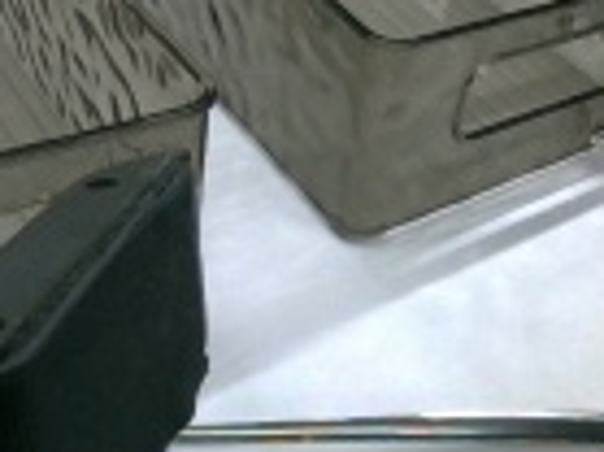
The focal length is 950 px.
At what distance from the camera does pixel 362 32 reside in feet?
0.842

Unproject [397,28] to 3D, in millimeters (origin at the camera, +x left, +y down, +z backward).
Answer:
(-42, -85, -401)

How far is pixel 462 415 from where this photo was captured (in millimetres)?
253

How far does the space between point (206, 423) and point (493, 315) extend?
91 millimetres

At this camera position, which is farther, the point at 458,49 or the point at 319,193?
the point at 319,193

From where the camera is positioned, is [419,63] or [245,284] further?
[245,284]

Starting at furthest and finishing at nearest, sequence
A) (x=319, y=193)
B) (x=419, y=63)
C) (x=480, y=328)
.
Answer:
(x=319, y=193) → (x=480, y=328) → (x=419, y=63)

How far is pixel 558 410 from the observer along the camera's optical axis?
261mm

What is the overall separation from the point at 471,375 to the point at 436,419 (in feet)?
0.075

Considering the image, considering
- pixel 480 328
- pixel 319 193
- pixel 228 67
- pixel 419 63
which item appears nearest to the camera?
pixel 419 63

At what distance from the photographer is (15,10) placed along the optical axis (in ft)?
1.121

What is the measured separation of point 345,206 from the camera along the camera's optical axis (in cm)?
29.7

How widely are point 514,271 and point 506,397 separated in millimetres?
50

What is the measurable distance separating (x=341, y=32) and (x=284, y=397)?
0.101 m

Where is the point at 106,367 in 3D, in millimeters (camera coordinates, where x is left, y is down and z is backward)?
(14, 10, -76)

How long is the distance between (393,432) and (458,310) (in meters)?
0.053

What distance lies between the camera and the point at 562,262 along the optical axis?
1.001ft

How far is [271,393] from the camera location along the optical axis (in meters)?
0.261

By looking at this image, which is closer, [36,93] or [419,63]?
[419,63]

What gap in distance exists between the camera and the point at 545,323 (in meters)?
0.285

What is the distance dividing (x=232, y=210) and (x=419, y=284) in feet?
0.214

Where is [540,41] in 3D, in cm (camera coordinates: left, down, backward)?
(-7.5, -5.8, -28.4)

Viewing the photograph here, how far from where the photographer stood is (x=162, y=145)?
22.7cm
